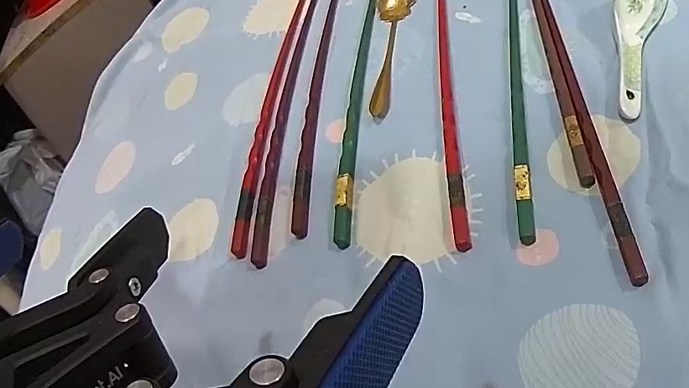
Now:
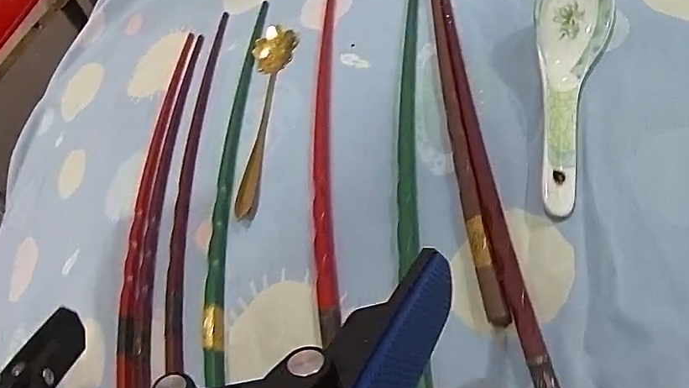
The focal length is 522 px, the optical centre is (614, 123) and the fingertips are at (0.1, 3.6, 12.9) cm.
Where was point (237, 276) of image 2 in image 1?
[368, 157]
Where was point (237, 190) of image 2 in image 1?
[369, 98]
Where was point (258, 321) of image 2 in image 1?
[388, 187]
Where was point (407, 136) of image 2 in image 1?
[515, 68]
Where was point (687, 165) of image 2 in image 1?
out of view
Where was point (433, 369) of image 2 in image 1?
[536, 214]
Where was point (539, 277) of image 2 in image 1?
[615, 156]
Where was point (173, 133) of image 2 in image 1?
[297, 59]
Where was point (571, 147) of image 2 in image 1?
[638, 78]
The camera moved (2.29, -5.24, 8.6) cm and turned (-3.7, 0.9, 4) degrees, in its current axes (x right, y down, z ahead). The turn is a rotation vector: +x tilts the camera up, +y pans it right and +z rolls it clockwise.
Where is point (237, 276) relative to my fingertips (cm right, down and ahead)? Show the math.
Match in image 1: (368, 157)
Lens distortion: too large to triangulate
Depth ≈ 16.7 cm
Right of the camera ≈ -15.6 cm
Down from the camera ≈ 6.3 cm
From the fingertips = (right, down, depth) - fingertips = (-15.6, 6.3, 16.7) - (0.1, 3.6, 12.9) = (-15.7, 2.7, 3.8) cm
Between the fingers? no
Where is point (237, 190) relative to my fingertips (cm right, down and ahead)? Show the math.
Match in image 1: (369, 98)
Lens distortion: too large to triangulate
Depth ≈ 19.3 cm
Right of the camera ≈ -17.4 cm
Down from the camera ≈ 3.1 cm
From the fingertips = (right, down, depth) - fingertips = (-17.4, 3.1, 19.3) - (0.1, 3.6, 12.9) = (-17.5, -0.5, 6.4) cm
Between the fingers? no
